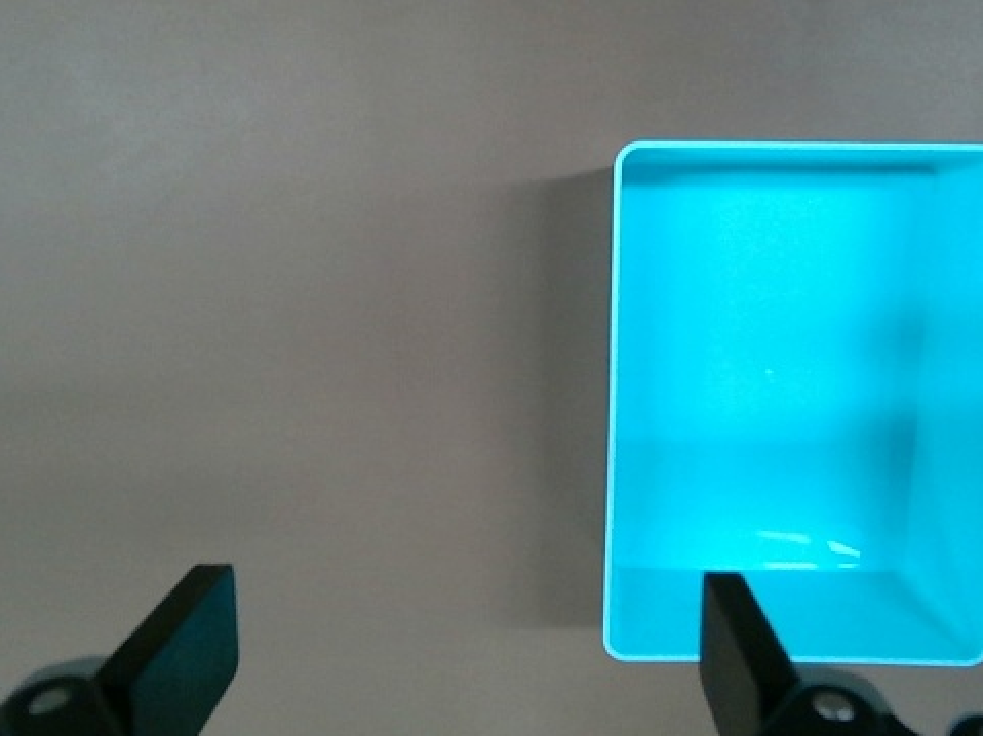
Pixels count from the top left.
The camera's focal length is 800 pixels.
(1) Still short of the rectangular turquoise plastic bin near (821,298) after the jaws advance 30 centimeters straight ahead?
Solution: Yes.
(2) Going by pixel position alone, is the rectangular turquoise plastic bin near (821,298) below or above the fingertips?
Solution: Above.
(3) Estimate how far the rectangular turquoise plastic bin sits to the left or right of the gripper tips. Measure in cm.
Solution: right: 22.0
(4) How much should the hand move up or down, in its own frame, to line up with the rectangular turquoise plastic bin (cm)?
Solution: up: 1.3
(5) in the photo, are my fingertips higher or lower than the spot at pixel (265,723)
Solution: Higher.
